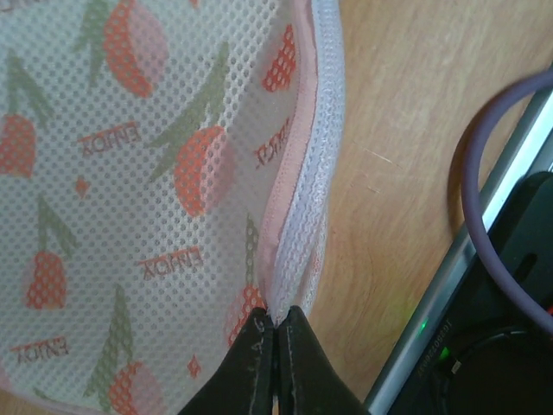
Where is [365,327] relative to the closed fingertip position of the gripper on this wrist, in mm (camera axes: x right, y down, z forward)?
(47, 29, 78)

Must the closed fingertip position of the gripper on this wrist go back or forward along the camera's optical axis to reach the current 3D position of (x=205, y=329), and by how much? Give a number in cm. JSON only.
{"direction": "forward", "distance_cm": 2.2}

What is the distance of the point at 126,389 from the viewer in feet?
0.40

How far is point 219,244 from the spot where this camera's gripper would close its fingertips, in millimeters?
35

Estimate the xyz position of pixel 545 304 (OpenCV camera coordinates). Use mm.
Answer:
(130, 48, 160)

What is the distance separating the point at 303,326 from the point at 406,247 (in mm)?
105

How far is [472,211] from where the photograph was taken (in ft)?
0.49

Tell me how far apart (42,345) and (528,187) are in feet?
0.70

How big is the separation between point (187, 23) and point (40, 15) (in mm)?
52

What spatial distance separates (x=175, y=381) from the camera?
0.393ft

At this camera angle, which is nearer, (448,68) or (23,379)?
(23,379)

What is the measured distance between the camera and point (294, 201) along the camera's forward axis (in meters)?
0.09

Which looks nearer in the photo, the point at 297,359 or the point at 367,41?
the point at 297,359

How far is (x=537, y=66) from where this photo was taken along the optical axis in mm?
146

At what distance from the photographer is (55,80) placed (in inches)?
4.54

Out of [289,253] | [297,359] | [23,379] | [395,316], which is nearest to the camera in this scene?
[297,359]

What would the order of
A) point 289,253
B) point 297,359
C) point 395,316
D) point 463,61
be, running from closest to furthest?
point 297,359 → point 289,253 → point 463,61 → point 395,316

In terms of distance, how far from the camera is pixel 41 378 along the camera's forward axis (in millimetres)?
125

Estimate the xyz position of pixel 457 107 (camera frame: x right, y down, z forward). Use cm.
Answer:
(8.2, -4.3, 15.0)

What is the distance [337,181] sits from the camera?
15.7 cm

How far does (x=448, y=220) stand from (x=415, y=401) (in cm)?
9.5

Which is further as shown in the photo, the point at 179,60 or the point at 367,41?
the point at 367,41

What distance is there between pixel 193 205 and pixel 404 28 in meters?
0.12

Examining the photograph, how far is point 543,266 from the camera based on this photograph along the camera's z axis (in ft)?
0.51

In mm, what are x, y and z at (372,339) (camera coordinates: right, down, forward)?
(51, 70, 175)

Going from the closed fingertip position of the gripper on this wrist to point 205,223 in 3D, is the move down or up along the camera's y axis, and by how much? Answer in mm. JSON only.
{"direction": "up", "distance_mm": 27}

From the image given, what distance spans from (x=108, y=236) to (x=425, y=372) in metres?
0.16
